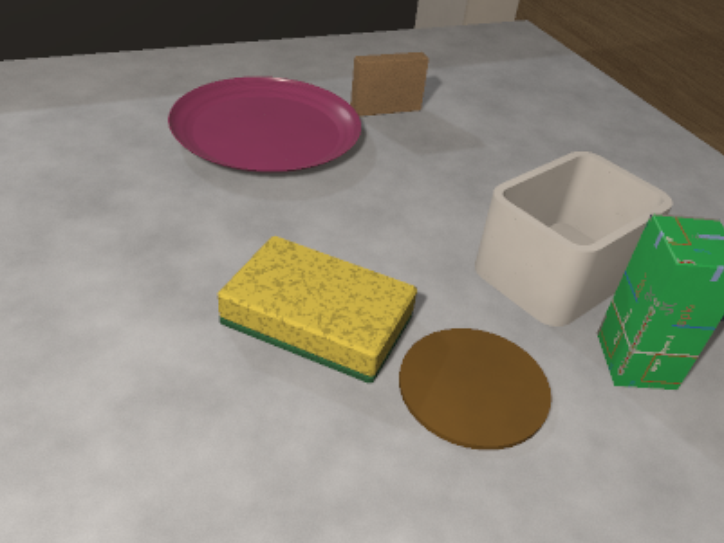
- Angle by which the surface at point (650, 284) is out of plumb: 0°
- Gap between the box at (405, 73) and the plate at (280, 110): 8 mm
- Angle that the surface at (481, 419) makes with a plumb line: 90°
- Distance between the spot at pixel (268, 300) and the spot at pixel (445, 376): 119 mm
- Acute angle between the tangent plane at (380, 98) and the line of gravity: 0°
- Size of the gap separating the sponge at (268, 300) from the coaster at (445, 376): 9 mm
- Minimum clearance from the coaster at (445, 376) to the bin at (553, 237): 35 mm
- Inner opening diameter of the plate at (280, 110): 167 mm
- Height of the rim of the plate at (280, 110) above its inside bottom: 11 mm
